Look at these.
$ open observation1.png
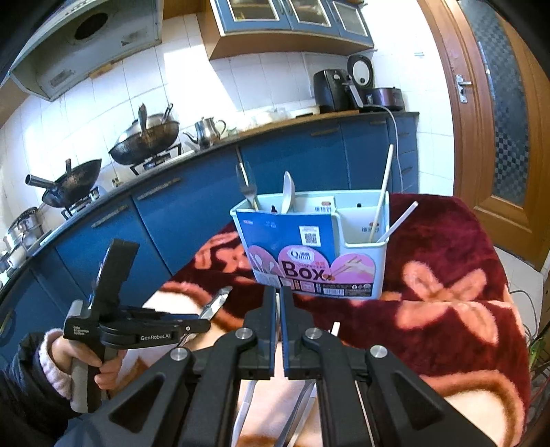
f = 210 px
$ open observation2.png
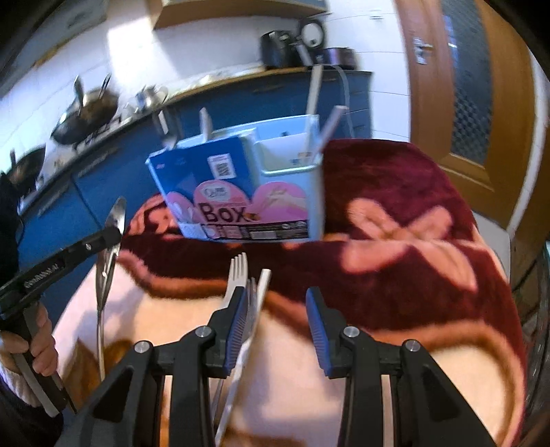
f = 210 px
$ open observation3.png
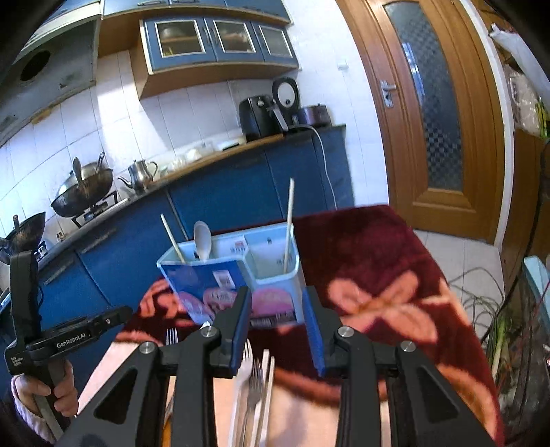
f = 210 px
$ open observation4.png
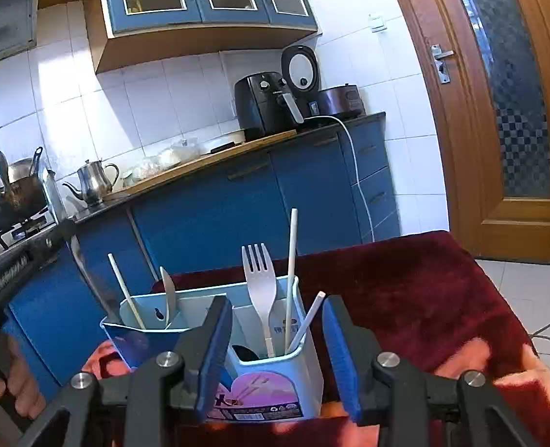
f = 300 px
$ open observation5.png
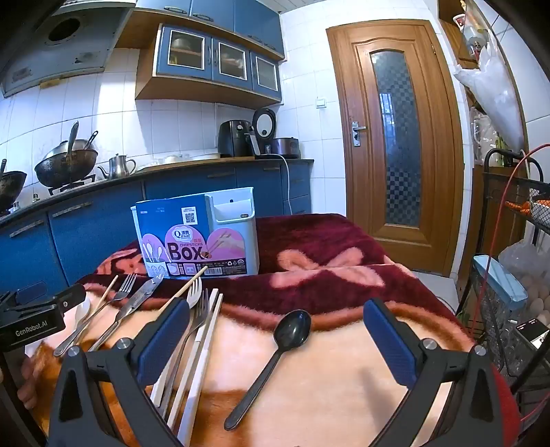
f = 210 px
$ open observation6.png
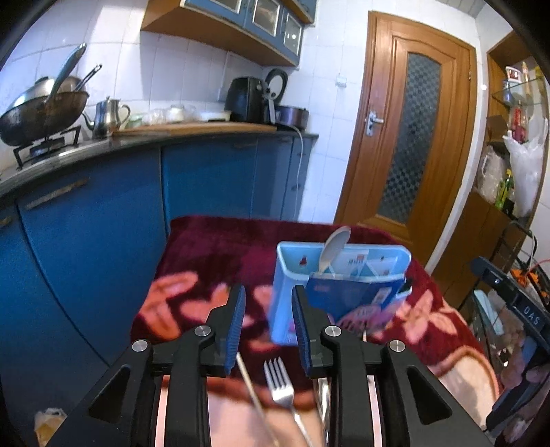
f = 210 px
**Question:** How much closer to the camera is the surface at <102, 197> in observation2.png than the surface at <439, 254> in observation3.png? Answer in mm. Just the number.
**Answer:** 533

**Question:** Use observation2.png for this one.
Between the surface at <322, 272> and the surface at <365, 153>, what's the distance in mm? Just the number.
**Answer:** 287

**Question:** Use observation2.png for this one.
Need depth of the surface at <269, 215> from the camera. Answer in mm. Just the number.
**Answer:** 201

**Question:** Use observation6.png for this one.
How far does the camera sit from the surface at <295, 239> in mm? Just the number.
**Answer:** 467

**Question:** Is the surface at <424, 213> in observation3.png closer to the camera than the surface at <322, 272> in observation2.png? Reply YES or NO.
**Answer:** NO

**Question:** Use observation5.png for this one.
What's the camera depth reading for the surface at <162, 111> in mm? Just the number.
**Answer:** 1020

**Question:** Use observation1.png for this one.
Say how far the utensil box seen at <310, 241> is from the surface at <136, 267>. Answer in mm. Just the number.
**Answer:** 657

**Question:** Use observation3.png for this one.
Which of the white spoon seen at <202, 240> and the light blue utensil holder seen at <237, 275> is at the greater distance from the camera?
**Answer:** white spoon

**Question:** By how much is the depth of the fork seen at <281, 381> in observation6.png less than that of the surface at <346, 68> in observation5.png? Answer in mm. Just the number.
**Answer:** 886

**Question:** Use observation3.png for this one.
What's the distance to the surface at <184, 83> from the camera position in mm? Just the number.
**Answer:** 896

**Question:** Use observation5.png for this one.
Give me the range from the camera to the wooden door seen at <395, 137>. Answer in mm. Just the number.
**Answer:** 1102

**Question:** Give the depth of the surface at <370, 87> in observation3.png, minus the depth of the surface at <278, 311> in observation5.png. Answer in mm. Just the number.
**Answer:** 790

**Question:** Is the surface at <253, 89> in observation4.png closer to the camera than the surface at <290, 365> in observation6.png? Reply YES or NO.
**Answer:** NO

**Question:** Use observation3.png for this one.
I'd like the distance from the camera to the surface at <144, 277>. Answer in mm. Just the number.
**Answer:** 612

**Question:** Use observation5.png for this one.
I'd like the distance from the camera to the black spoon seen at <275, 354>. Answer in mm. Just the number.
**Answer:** 143

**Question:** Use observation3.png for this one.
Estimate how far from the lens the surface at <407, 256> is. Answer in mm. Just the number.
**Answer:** 292

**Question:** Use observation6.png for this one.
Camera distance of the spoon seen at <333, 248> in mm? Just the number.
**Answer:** 238

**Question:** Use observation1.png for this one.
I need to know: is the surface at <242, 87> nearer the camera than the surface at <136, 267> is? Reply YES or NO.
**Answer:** NO

